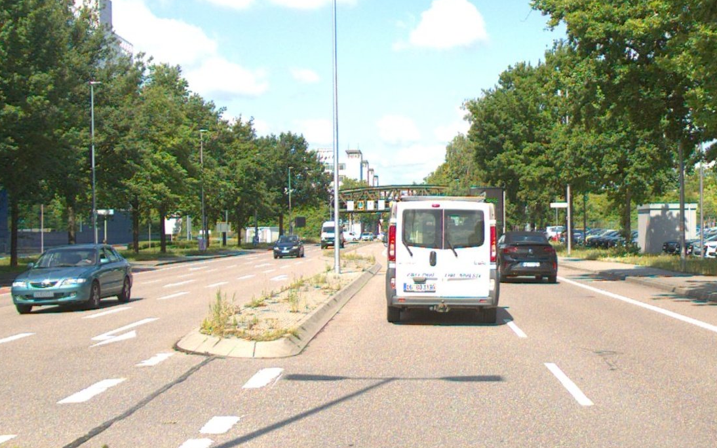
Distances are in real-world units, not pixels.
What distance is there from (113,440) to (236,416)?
1.21m

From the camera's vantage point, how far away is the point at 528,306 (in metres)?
21.0

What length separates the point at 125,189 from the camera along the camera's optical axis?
73.6m

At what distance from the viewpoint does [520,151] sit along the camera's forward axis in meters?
69.1

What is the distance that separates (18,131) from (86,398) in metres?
43.2

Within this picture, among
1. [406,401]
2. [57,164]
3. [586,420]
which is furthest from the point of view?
[57,164]

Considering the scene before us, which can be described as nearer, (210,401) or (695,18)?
(210,401)

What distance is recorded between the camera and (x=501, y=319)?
1789 centimetres

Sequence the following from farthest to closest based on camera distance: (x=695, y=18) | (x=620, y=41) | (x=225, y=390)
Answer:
(x=620, y=41) > (x=695, y=18) > (x=225, y=390)

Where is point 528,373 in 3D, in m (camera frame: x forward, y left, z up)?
(11.37, -1.85, -1.55)

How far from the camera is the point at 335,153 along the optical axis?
33751 millimetres

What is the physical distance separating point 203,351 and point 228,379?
2427 mm

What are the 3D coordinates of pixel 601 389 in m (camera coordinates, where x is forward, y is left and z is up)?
(10.30, -2.40, -1.56)

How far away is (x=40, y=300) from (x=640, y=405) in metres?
17.3

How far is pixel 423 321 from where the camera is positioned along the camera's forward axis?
57.7 ft

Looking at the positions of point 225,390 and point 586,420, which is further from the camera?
point 225,390

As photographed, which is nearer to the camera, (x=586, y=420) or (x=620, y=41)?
(x=586, y=420)

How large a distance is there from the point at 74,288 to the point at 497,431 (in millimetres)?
17188

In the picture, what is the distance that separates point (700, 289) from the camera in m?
25.9

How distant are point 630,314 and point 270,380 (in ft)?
33.6

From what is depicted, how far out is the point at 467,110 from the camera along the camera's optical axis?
72.6 m

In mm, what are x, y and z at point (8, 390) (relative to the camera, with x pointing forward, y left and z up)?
(10896, 3488, -1588)

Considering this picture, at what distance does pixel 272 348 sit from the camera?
12848 mm
